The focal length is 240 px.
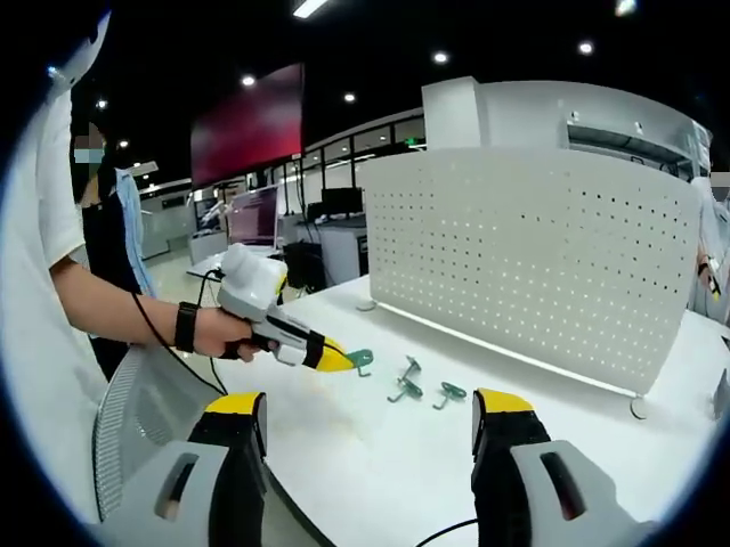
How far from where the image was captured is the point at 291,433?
0.268 m

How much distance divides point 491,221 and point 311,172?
5.786 metres

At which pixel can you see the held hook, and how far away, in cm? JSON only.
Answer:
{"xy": [361, 360], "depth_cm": 29.7}

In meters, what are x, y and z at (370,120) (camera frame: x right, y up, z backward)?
(0.024, 2.917, -3.646)

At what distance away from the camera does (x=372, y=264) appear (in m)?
0.619

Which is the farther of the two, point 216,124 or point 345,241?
point 345,241

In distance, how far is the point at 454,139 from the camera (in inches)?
89.26

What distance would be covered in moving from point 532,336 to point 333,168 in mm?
5308

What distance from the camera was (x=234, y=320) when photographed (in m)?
0.237

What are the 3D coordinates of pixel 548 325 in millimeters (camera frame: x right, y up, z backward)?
(306, -75, -325)

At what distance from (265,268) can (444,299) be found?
0.361 metres

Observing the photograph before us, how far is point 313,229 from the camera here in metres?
2.759

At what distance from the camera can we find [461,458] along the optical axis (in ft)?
0.710

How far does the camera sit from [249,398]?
0.091 m

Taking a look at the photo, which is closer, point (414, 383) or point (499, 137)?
point (414, 383)

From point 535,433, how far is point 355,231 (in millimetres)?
2369

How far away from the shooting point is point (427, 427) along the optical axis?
0.892 feet

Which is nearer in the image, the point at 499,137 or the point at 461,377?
the point at 461,377
